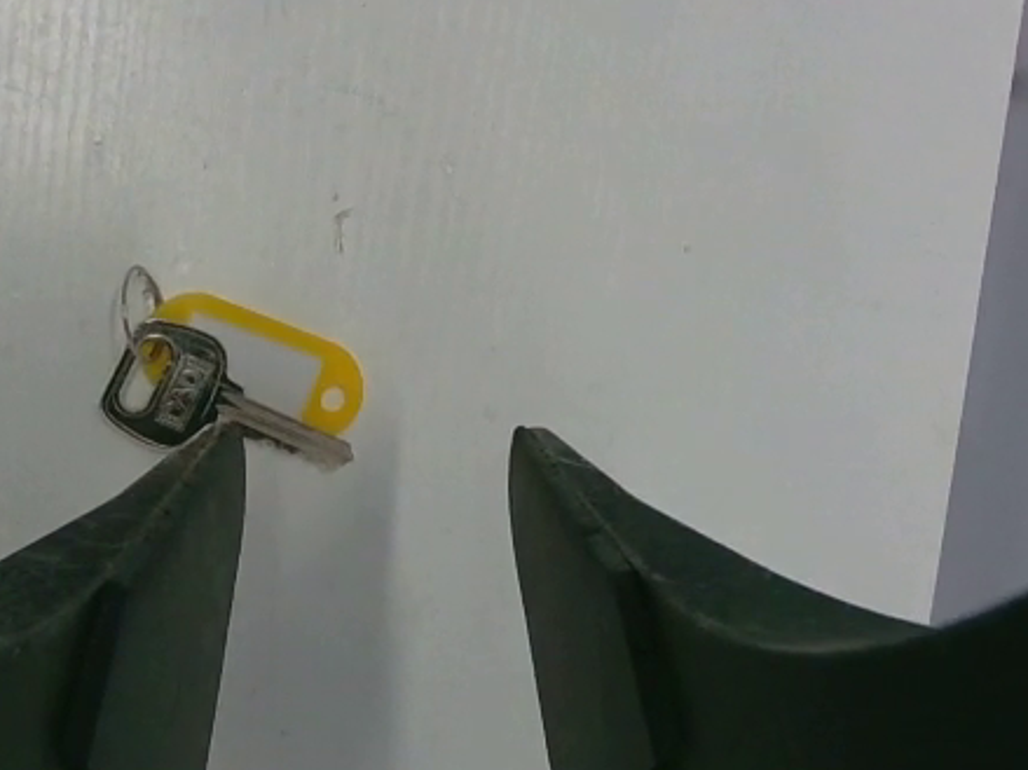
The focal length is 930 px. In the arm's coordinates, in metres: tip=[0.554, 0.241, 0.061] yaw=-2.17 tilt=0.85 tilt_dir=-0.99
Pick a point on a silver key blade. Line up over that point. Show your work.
Silver key blade: at (263, 420)
Going straight down, the gripper lands at: (282, 401)
Error right in the image ~ -0.004 m
Error up in the image ~ -0.004 m
Image right, in the arm's axes = (cos(yaw), sin(yaw)) = (cos(-2.17), sin(-2.17)) = (-0.564, -0.826)
Image up, in the arm's axes = (-sin(yaw), cos(yaw)) = (0.826, -0.564)
Move = error right * image right + error up * image up = -0.004 * (-0.564, -0.826) + (-0.004) * (0.826, -0.564) = (-0.001, 0.006) m
New position = tip + move = (0.554, 0.241) + (-0.001, 0.006) = (0.553, 0.247) m
Length of the move = sqrt((-0.001)**2 + 0.006**2) = 0.006 m
Already lined up (within 0.02 m)? 0.006 < 0.02, so yes
